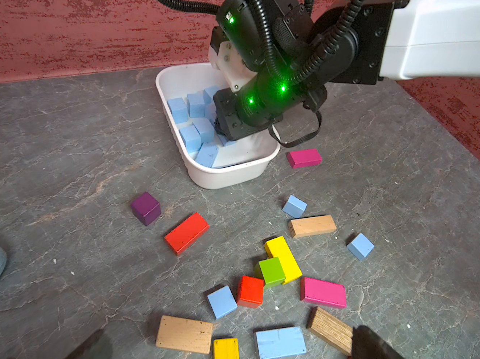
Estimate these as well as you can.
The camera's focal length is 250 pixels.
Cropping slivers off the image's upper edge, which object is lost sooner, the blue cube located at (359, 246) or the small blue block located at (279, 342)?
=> the blue cube
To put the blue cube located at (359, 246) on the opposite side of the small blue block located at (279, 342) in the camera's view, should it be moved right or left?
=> left
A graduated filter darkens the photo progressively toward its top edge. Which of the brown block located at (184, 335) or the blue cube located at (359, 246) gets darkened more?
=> the blue cube
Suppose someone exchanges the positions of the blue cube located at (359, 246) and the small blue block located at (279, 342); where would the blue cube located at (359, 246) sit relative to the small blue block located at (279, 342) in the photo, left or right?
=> left
